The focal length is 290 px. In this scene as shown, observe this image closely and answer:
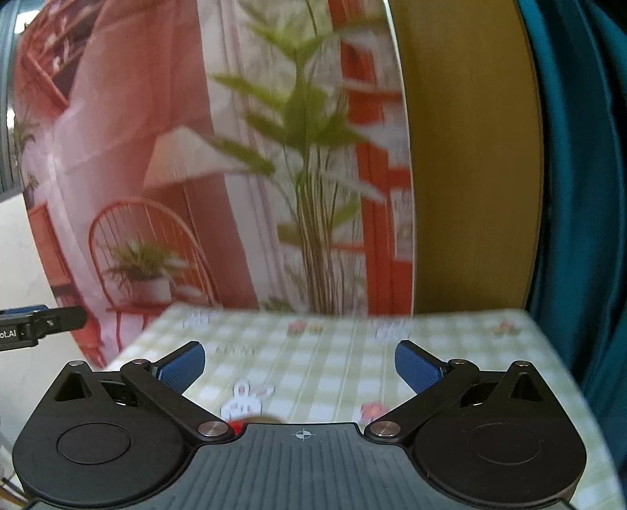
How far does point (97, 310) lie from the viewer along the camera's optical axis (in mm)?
856

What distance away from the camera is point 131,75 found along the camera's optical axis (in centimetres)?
49.9

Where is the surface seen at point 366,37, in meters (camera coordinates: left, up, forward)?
(-0.128, 0.459, 0.419)

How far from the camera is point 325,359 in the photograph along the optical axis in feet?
1.740

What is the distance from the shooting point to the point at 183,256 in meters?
0.725

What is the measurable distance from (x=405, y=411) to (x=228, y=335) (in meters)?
0.610

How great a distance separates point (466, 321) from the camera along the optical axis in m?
0.566

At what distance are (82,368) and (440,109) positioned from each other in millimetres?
633

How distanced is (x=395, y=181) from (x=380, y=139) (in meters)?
0.089

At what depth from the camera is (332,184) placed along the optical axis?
0.569m

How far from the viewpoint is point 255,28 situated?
437 millimetres

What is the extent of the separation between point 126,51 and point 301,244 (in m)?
0.671

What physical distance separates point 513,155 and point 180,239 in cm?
79.6

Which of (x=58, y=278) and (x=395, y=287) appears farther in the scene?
(x=58, y=278)

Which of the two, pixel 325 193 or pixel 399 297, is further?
pixel 399 297

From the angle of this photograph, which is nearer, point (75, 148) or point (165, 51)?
point (165, 51)

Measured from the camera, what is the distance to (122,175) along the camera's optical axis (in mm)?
621

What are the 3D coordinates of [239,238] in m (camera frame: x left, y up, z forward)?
(0.143, 0.086, 0.673)

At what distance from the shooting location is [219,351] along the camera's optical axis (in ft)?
1.907

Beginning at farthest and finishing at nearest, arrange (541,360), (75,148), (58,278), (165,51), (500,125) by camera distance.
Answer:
(58,278) > (75,148) > (165,51) > (500,125) > (541,360)

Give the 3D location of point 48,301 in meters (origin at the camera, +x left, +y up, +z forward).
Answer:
(1.023, -0.104, 0.865)

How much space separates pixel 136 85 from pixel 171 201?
31.5cm

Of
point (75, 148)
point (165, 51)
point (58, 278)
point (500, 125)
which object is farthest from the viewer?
point (58, 278)
